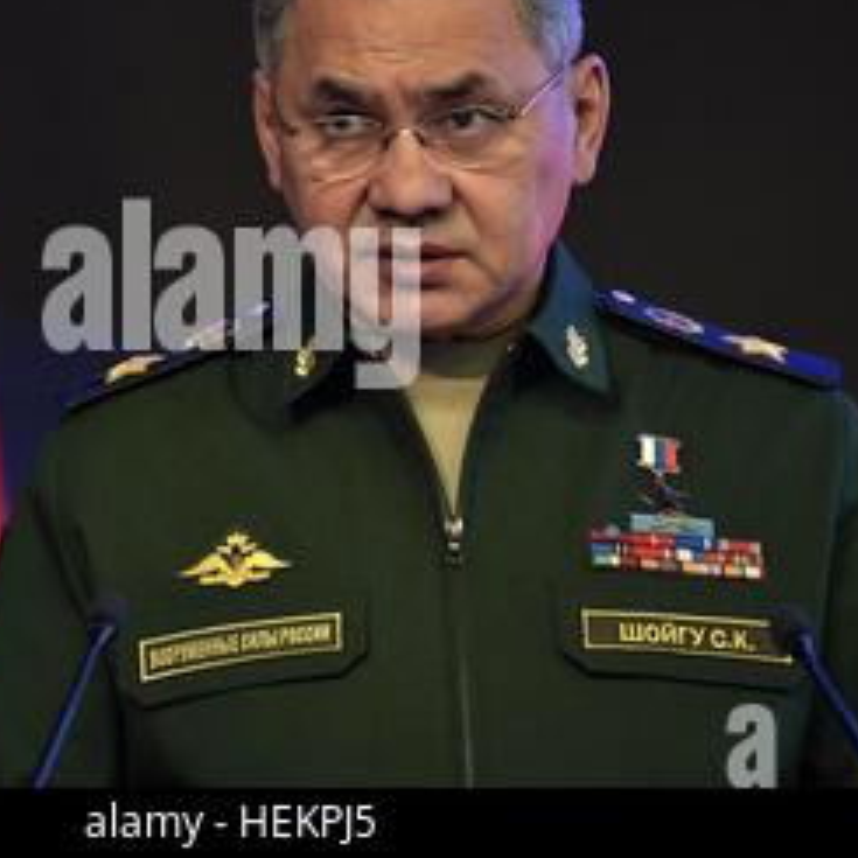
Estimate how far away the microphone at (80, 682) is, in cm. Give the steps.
Opposite edges: (115, 598), (42, 789)
True size across the line of sight ≈ 9.0 cm
Size in pixels = √((115 - 42)² + (789 - 598)²) = 204 px
Focal length ≈ 8530 px
Depth = focal length × true size / size in pixels = 8530 × 9.0 / 204 = 376.3 cm
